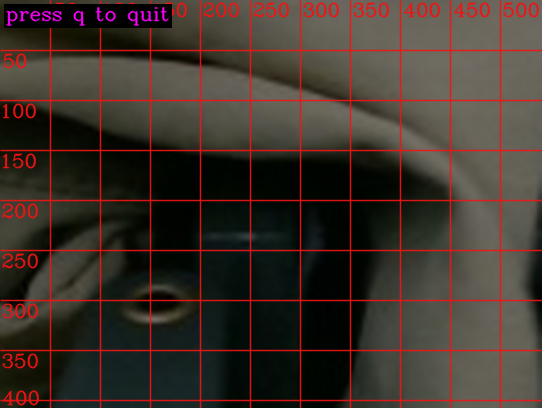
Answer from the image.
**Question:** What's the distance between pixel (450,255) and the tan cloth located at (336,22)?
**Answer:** around 2.2 centimetres

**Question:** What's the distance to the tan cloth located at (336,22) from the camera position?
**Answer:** around 7.7 centimetres

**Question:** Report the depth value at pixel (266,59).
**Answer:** around 7.6 centimetres

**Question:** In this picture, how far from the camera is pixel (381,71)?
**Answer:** around 7.6 centimetres

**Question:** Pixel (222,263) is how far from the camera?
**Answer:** around 7.8 centimetres

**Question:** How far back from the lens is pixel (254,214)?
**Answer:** around 7.9 centimetres

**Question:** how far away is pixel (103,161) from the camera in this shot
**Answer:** around 8.6 centimetres

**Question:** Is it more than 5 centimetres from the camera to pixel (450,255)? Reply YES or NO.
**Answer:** YES

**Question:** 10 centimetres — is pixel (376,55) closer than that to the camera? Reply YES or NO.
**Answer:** YES

